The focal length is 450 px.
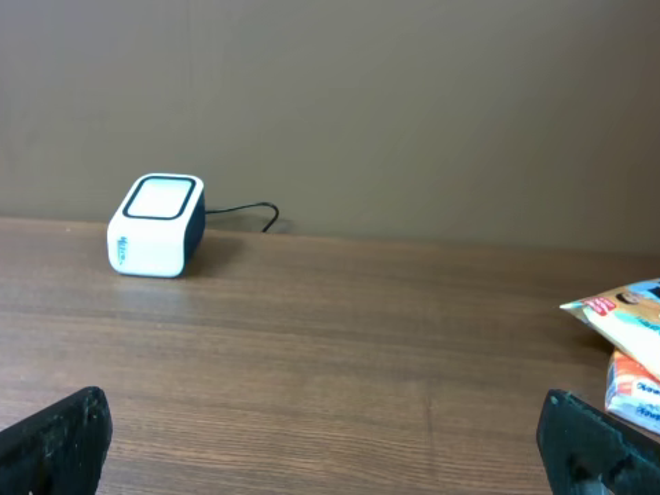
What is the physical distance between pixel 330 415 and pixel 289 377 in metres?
0.053

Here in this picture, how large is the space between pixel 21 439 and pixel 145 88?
0.593 metres

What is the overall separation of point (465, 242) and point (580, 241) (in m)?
0.162

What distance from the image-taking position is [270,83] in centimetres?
56.6

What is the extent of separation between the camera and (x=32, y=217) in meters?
0.656

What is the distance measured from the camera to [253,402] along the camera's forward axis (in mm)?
348

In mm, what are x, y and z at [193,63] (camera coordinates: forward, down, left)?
(561, -233, 173)

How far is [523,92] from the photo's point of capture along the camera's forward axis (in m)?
0.556

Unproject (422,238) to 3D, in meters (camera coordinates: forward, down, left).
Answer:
(0.648, -0.013, -0.135)

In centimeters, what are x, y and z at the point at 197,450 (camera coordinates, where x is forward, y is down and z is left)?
(30.4, 14.0, 9.1)

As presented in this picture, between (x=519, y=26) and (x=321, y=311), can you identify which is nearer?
(x=321, y=311)

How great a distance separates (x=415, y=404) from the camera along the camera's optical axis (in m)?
0.352

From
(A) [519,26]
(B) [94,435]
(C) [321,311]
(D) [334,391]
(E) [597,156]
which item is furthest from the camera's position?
(E) [597,156]

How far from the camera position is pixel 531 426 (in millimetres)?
335

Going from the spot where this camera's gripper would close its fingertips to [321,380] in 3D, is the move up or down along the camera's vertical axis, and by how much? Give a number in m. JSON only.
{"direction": "down", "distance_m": 0.077}

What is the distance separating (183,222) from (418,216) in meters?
0.319

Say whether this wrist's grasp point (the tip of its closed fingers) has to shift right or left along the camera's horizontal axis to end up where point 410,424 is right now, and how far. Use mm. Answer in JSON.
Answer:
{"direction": "right", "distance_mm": 62}

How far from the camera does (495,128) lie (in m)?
0.576

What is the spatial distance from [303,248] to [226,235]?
11.4 centimetres

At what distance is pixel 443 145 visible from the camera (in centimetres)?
58.9

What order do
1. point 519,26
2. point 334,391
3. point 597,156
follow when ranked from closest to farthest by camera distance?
point 334,391 < point 519,26 < point 597,156

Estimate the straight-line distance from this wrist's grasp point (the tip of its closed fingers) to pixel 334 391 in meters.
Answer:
0.280

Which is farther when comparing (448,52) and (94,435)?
(448,52)

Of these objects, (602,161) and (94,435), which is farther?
(602,161)

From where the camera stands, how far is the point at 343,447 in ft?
1.025

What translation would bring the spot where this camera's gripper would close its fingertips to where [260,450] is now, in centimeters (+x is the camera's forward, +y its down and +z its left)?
(21.2, 10.6, 4.6)

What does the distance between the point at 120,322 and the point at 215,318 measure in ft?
0.300
